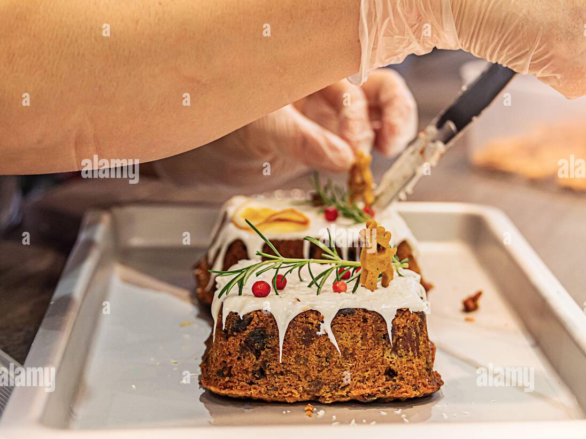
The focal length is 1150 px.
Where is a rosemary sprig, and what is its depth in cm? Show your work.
Pixel: (297, 266)
Opposite edges: (208, 271), (407, 260)
Size in the image = √((407 - 208)² + (271 - 260)²) = 199 px
Physical size ≈ 9.5 cm
Distance = focal length · physical size / size in the image = 1150 · 9.5 / 199 = 54.9 cm
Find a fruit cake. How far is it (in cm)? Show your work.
Pixel: (321, 329)
Opposite edges: (210, 335), (425, 324)
Size in the image = √((425 - 210)² + (335 - 324)²) = 215 px
Physical size ≈ 10.0 cm
Distance = focal length · physical size / size in the image = 1150 · 10.0 / 215 = 53.5 cm
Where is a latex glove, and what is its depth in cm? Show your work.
Pixel: (305, 136)
Opposite edges: (160, 175), (413, 102)
Size in the image = √((413 - 160)² + (175 - 102)²) = 263 px
Physical size ≈ 16.4 cm
Distance = focal length · physical size / size in the image = 1150 · 16.4 / 263 = 71.7 cm
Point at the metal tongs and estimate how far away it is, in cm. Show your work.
Pixel: (440, 136)
Opposite edges: (373, 208), (504, 67)
Size in the image = √((504 - 373)² + (208 - 67)²) = 192 px
Physical size ≈ 10.5 cm
Distance = focal length · physical size / size in the image = 1150 · 10.5 / 192 = 62.9 cm
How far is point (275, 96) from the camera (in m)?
0.529
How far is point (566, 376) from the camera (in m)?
0.559
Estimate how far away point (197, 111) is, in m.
0.524
